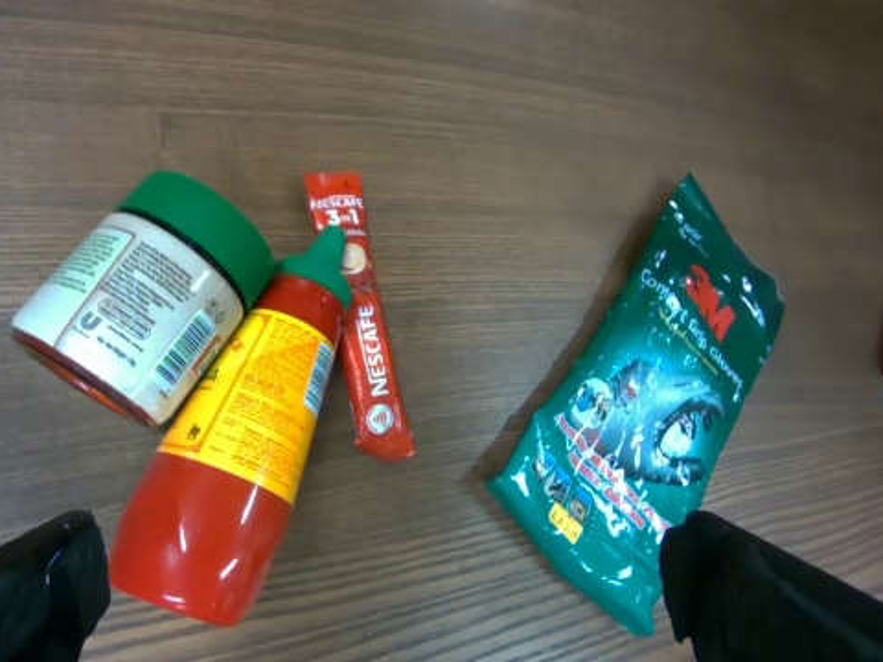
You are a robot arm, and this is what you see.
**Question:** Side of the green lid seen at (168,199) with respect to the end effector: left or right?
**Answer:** left

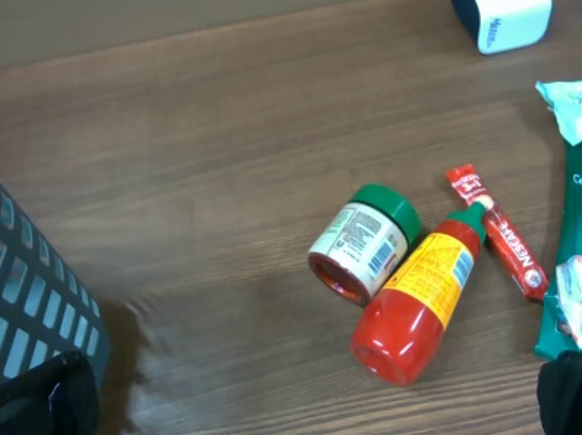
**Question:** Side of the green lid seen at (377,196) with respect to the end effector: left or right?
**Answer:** right

